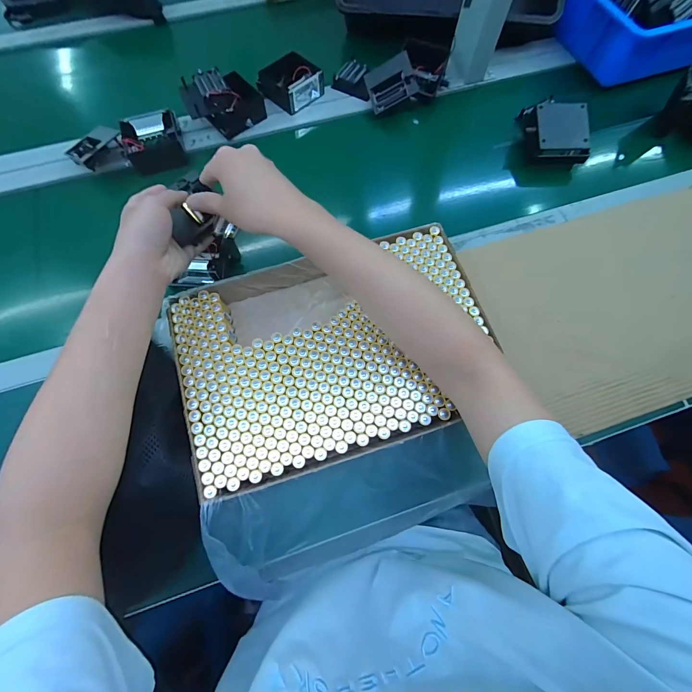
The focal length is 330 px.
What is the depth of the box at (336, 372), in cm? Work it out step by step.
Endpoints: (182, 400), (484, 314)
Real size ≈ 40.0 cm
Size in the image = √((484 − 182)² + (400 − 314)²) = 314 px
Distance from the camera = focal length × real size ÷ size in the image = 330 × 40.0 ÷ 314 = 42.0 cm
